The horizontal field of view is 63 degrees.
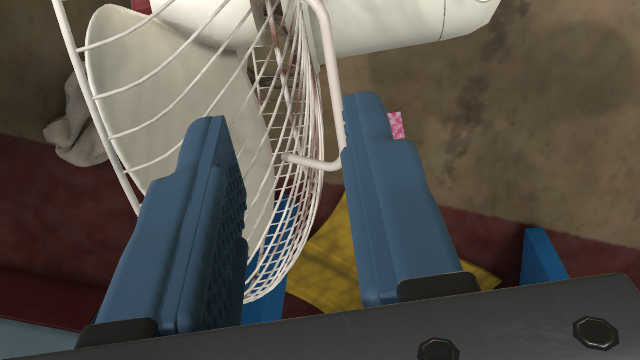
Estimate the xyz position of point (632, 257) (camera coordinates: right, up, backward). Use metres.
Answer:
(0.581, -0.144, -0.976)

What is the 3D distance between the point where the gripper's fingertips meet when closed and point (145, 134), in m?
0.146

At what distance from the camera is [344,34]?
34.8 centimetres

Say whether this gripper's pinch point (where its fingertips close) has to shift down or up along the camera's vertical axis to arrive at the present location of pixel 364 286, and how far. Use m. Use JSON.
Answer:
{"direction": "down", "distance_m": 0.027}

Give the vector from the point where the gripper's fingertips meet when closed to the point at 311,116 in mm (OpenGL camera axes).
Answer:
(3, 28, -159)

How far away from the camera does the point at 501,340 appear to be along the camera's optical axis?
60 millimetres

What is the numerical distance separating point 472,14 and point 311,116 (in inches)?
5.19

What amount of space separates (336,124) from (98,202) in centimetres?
85.5

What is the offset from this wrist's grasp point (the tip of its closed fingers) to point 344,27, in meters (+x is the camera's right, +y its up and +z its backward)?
(0.024, 0.090, -0.190)

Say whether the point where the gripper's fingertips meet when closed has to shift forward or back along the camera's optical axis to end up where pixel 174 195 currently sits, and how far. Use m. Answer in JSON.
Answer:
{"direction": "back", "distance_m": 0.039}

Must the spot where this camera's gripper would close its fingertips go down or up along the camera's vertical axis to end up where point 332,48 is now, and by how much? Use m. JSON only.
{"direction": "up", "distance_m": 0.042}

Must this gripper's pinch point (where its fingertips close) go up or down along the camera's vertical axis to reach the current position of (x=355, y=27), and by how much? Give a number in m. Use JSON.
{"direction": "up", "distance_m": 0.090}

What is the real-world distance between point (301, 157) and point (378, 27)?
138 mm

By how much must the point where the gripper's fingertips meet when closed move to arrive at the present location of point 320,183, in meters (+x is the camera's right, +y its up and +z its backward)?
(0.009, -0.012, -0.215)

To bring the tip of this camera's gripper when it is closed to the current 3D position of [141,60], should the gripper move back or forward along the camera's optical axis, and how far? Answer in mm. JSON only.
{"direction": "forward", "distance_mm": 146}

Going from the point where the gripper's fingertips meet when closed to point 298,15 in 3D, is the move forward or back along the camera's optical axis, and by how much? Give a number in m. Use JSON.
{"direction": "forward", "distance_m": 0.134}

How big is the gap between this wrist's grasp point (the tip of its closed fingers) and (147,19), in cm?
7.7

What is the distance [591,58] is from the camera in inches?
31.01

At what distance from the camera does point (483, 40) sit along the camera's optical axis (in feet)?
2.564

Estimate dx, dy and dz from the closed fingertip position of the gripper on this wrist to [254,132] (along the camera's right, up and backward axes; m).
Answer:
(-0.043, 0.027, -0.255)
